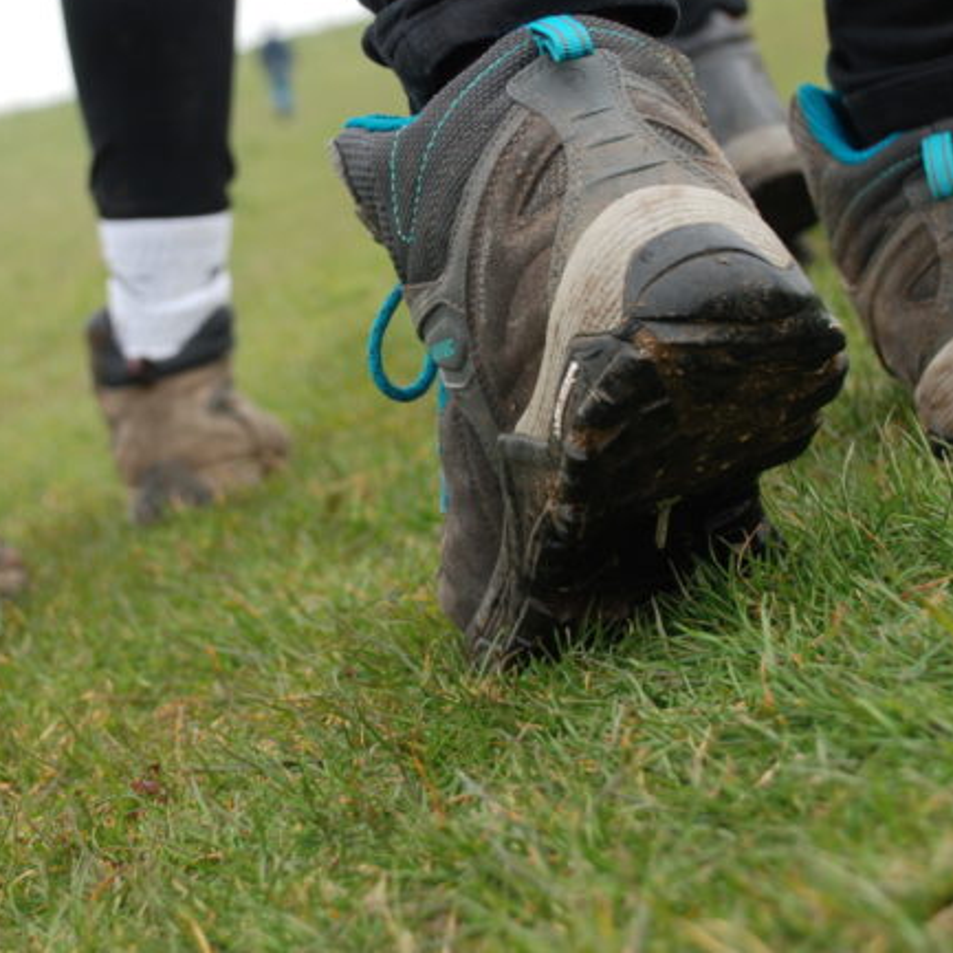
Along the viewing axis, the spot at (x=914, y=133) lies beyond the hiking boot at pixel (x=586, y=326) by twenty-one centimetres.
Along the camera's viewing axis, the muddy boot sole at pixel (x=656, y=443) is seventy-eight centimetres out.
The spot at (x=410, y=7) appears at a camera distance of eighty-six centimetres.
A string stretched from the hiking boot at pixel (x=586, y=326) to the spot at (x=507, y=267) would measure five centimetres.
In this image, the depth of the spot at (x=507, y=267) is roughly eighty-three centimetres.
